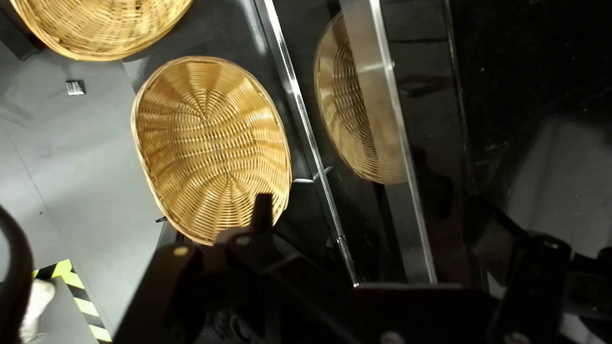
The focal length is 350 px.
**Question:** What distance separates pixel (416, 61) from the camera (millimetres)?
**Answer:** 142 mm

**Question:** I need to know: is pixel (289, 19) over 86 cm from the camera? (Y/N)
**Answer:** N

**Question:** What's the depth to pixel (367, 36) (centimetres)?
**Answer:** 14.1 cm

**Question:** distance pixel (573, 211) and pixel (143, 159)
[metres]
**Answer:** 0.381 m

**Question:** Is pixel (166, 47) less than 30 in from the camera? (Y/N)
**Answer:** Y

